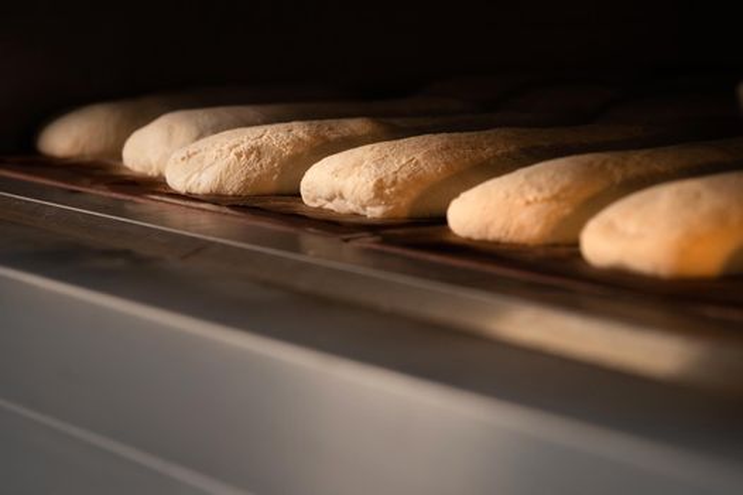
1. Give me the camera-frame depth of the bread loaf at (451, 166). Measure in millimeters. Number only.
1294
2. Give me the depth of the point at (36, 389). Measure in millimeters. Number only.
1191
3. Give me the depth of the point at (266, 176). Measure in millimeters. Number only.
1363
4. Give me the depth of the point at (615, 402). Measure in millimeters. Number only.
945
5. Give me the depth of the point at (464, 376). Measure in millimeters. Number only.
986
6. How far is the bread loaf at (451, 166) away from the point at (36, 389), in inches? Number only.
13.2
